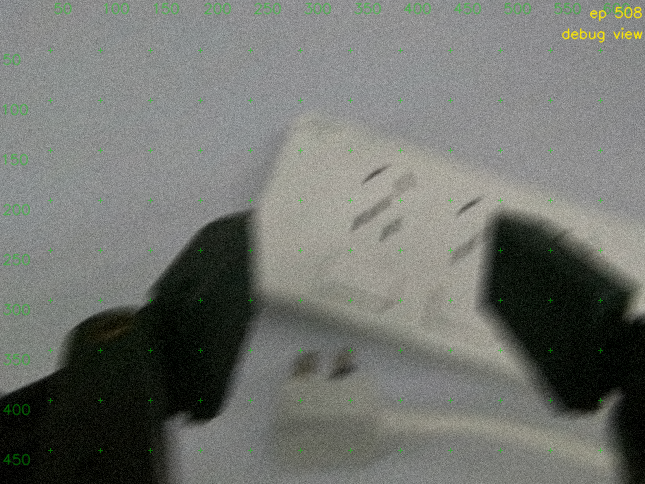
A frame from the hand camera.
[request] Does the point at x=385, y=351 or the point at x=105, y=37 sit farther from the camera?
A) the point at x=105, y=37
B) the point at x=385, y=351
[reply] A
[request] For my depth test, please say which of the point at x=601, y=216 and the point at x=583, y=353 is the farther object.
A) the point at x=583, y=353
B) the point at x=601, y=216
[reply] B
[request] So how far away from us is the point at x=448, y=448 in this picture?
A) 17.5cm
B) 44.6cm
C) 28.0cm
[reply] A
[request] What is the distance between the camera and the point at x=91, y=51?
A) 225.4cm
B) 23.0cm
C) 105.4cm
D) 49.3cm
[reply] B
